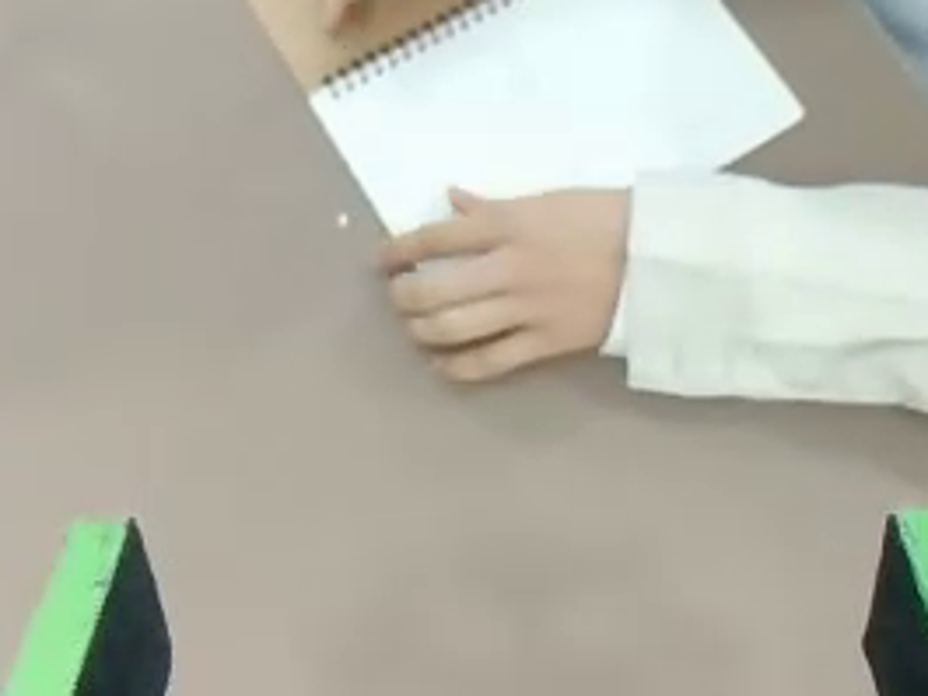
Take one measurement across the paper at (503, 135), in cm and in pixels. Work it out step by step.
Real span ≈ 20.6 cm
Edge pixels: (373, 205), (729, 16)
Span in the image = √((729 - 373)² + (205 - 16)²) = 403 px
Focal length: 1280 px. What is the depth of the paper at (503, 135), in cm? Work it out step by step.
Distance from the camera = focal length × real span / span in the image = 1280 × 20.6 / 403 = 65.4 cm
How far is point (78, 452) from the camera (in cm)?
55.3
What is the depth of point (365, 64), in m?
0.63
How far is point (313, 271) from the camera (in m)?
0.59
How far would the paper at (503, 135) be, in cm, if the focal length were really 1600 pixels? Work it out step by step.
Distance from the camera = focal length × real span / span in the image = 1600 × 20.6 / 403 = 81.8 cm
